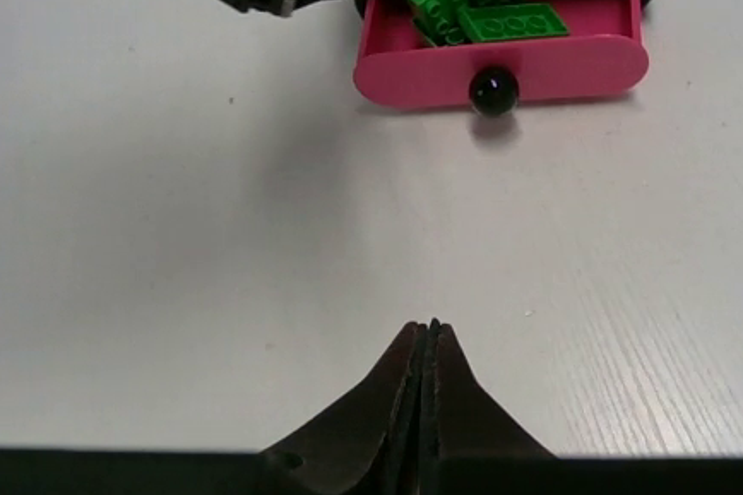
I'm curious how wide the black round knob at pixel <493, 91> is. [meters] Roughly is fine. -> 0.03
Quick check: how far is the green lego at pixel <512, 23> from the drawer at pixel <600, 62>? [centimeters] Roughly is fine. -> 7
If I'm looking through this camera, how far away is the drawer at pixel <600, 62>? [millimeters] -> 388
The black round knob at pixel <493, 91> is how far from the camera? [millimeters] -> 391
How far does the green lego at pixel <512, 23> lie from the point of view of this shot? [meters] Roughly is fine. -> 0.42
